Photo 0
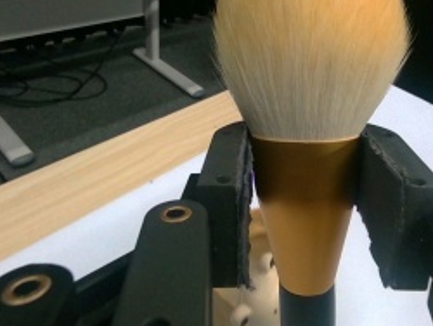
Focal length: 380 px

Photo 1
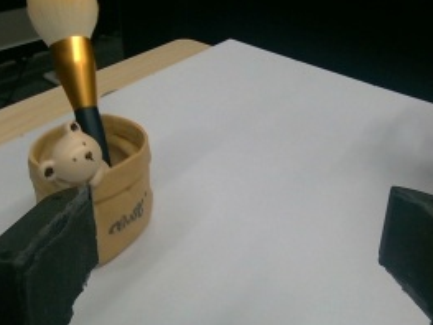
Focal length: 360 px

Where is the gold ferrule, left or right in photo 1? left
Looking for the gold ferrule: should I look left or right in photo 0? right
